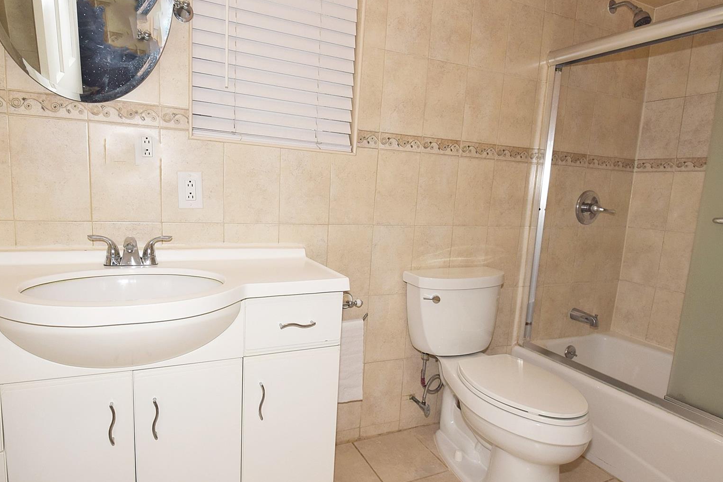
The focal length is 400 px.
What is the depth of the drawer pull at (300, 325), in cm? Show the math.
Endpoints: (279, 326), (316, 324)
Actual size ≈ 11.0 cm
Size in the image = √((316 − 279)² + (326 − 324)²) = 37 px
Depth = focal length × actual size ÷ size in the image = 400 × 11.0 ÷ 37 = 118.9 cm
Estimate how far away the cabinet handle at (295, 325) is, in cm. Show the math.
Endpoints: (279, 326), (316, 324)
Actual size ≈ 11.0 cm
Size in the image = √((316 − 279)² + (326 − 324)²) = 37 px
Depth = focal length × actual size ÷ size in the image = 400 × 11.0 ÷ 37 = 118.9 cm
